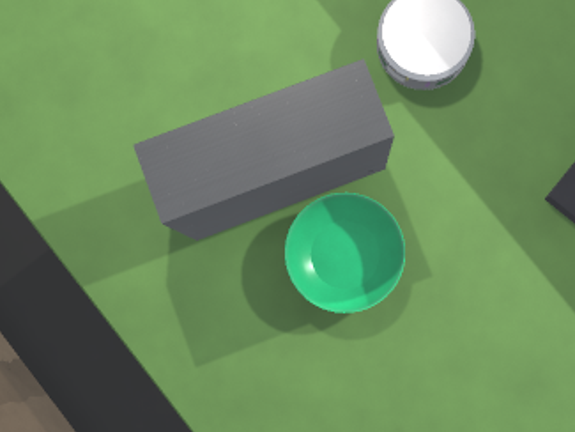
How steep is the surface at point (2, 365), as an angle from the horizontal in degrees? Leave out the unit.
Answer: 90
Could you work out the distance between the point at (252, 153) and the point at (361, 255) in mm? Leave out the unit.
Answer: 167
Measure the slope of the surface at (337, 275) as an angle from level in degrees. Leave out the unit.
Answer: 0
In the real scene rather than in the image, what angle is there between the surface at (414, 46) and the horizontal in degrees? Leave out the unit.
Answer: 0
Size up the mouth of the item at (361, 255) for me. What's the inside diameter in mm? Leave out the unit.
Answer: 101
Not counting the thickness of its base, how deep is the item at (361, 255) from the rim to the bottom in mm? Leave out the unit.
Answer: 27
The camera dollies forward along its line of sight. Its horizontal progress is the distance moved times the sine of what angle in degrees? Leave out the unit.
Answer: 8
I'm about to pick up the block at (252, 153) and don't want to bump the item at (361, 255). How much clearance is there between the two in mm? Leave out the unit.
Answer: 8
